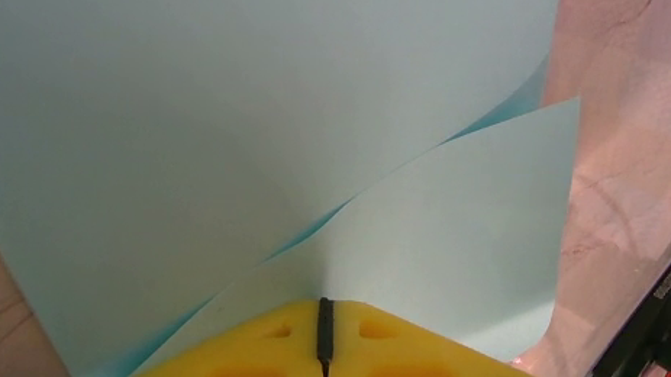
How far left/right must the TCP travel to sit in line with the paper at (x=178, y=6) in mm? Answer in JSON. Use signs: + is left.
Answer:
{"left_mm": 15}
